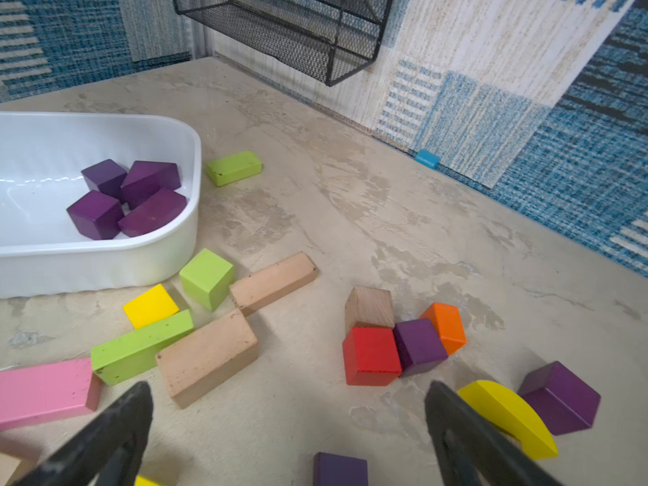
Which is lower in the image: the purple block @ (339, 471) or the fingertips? The purple block @ (339, 471)
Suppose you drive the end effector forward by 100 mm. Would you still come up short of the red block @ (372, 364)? No
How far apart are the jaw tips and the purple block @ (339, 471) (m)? ~0.100 m
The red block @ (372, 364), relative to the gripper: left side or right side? Right
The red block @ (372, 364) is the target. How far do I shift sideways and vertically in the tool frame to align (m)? 0.055 m right and 0.062 m down
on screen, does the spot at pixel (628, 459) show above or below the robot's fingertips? Below
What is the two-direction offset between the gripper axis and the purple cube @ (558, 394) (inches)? 7.2 in right and 3.2 in down
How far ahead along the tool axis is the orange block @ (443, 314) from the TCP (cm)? ~11.1 cm
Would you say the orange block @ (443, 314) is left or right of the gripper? Right
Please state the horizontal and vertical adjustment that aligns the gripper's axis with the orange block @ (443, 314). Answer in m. 0.119 m right and 0.055 m down
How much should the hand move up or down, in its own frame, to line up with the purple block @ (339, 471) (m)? 0.093 m down
